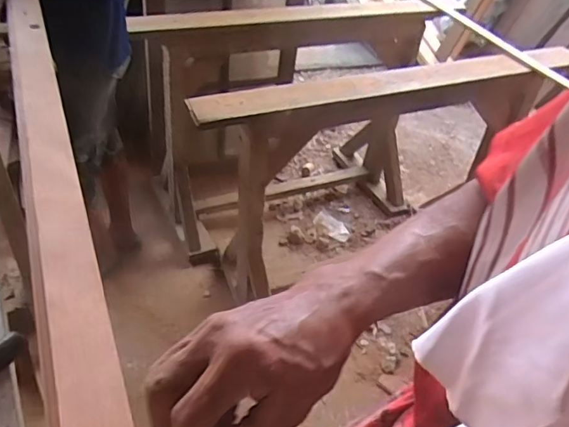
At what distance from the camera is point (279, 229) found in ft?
6.31

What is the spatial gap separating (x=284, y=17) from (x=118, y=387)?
1367 mm

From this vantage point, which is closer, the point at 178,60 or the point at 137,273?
the point at 178,60

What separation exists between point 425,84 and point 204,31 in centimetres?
64.5

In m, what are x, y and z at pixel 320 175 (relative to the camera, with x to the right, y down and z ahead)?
(0.151, -0.162, 2.114)

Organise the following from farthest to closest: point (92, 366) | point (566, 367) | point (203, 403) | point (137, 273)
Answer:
point (137, 273), point (92, 366), point (203, 403), point (566, 367)

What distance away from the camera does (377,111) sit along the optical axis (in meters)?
1.25

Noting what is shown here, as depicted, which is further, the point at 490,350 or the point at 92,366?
the point at 92,366

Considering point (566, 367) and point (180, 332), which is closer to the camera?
point (566, 367)

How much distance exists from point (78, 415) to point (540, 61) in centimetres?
150.4

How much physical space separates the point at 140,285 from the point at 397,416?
1.33 metres

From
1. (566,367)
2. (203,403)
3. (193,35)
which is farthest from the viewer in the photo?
(193,35)

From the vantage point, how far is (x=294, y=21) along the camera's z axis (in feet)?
4.93

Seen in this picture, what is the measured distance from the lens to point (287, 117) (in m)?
1.13

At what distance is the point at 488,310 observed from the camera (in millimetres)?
154

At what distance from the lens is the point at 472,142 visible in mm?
2555

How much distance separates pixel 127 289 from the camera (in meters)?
1.62

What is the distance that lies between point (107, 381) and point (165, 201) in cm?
169.5

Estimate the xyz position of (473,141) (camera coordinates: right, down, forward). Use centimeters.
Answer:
(95.3, -36.6, 255.7)

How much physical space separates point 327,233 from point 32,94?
56.54 inches

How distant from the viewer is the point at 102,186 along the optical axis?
1.52m

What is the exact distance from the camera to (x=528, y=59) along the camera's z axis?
1407mm

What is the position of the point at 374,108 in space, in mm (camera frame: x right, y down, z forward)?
(221, -258, 1235)
